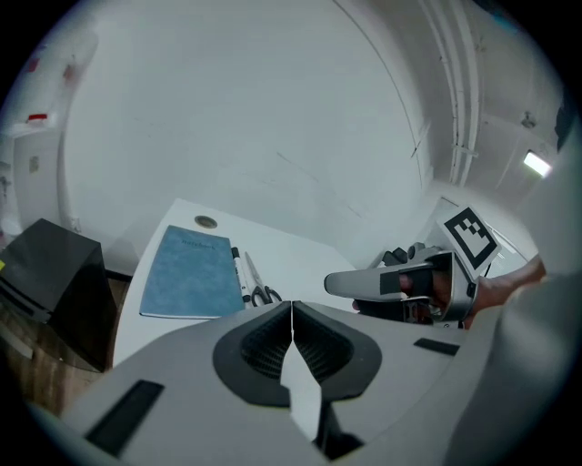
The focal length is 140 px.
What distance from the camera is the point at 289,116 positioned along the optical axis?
54.3 cm

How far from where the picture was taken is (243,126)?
1.614 feet

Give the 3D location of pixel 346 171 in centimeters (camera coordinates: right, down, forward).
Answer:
(38.1, -43.5, 86.8)

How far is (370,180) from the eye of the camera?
40.29 inches

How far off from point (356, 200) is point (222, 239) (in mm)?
1077

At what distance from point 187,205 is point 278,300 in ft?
1.281

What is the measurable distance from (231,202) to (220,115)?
406 millimetres

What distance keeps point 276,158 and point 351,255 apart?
1337 mm

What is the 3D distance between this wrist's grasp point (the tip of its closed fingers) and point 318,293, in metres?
0.280

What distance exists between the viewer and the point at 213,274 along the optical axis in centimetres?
21.8

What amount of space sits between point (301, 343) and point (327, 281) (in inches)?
2.63

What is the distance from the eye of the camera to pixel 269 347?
0.075 metres

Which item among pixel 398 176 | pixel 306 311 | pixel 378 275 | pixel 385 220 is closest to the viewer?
pixel 306 311

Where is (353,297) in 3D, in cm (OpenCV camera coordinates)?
(6.0, 6.0, 11.8)

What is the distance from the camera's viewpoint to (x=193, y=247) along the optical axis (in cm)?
24.2

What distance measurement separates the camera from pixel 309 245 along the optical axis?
2.203 ft

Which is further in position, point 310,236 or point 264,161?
point 310,236

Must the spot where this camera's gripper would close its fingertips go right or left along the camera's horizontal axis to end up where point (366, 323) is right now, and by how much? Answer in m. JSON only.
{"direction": "right", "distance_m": 0.036}

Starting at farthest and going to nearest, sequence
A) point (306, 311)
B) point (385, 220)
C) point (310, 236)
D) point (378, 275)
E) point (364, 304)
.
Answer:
point (385, 220) → point (310, 236) → point (364, 304) → point (378, 275) → point (306, 311)

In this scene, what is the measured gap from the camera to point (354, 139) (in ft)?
2.467

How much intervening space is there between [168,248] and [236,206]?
51.0 cm

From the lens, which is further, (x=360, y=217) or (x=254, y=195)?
(x=360, y=217)

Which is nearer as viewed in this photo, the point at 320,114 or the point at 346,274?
the point at 346,274

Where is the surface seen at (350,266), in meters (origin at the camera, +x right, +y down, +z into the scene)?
(0.343, 0.184, 0.746)

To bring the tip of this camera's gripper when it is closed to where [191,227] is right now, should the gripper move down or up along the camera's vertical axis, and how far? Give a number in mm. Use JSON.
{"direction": "up", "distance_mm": 69}

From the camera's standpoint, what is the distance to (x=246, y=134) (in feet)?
1.704

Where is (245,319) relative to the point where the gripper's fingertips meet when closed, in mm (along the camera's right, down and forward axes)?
(-36, -1, -34)
